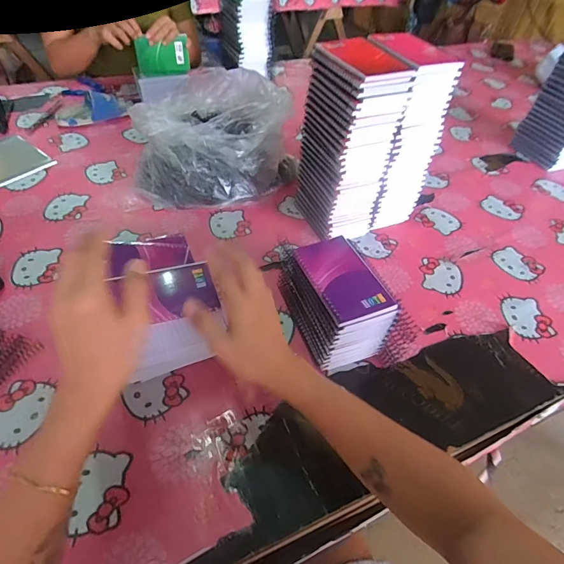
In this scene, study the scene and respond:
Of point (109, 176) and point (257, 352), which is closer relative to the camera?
point (257, 352)

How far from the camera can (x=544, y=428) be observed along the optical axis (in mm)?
1473

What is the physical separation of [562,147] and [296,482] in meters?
0.93

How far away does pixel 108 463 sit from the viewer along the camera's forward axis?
427mm

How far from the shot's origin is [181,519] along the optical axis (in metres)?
0.40

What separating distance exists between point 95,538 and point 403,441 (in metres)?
0.32

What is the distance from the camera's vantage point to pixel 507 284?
661 millimetres

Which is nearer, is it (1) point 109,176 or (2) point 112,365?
(2) point 112,365

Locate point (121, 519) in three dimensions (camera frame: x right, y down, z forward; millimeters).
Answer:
(-164, 244, 394)

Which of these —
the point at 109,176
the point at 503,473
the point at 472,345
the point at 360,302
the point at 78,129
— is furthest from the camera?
the point at 503,473

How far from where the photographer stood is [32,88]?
1038 mm

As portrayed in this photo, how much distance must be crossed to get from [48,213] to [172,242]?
0.958 ft

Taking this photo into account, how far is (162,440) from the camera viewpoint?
1.470 feet

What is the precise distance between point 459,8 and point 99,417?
8.011ft

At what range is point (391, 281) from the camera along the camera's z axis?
0.64 metres

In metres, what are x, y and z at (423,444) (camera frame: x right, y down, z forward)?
(0.136, 0.156, 0.369)

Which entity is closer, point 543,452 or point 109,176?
point 109,176

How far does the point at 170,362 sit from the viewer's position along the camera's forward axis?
1.678ft

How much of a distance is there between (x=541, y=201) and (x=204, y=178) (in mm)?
716

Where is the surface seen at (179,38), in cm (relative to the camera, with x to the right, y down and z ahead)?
(-27.0, -64.0, 101.0)

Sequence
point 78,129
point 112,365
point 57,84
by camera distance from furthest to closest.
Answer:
point 57,84 > point 78,129 > point 112,365

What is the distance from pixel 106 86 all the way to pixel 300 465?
113.0cm

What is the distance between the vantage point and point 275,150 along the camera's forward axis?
719 mm
